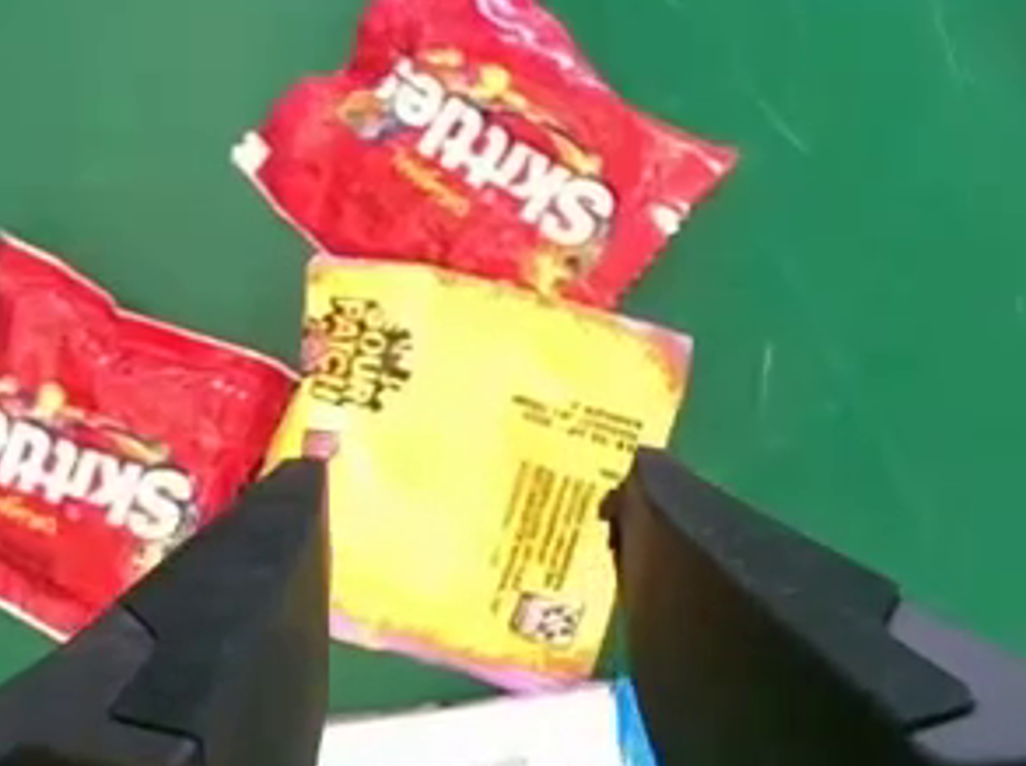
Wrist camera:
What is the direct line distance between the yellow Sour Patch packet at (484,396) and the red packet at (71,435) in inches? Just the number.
3.4
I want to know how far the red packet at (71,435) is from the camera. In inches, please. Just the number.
9.3
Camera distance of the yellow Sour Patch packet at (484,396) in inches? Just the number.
8.9
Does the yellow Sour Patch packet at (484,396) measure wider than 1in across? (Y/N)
Y
